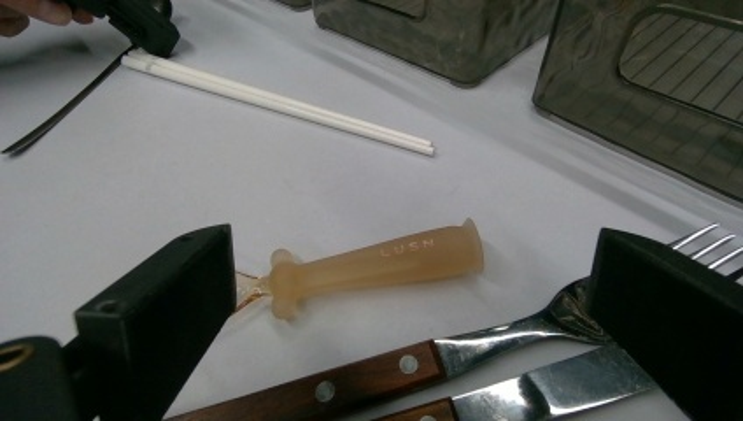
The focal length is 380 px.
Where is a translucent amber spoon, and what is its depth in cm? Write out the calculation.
Pixel: (377, 264)
Edge pixels: (251, 290), (483, 252)
Apparent size = sqrt((483 - 251)**2 + (290 - 252)**2) = 235 px
Real size ~ 8.8 cm
Depth = focal length * real size / apparent size = 380 * 8.8 / 235 = 14.2 cm
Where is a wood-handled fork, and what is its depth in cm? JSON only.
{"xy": [491, 339], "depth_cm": 12.7}
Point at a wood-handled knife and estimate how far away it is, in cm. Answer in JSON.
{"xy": [563, 388], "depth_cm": 11.3}
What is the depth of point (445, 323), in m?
0.14
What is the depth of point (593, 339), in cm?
12.4
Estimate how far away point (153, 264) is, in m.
0.07
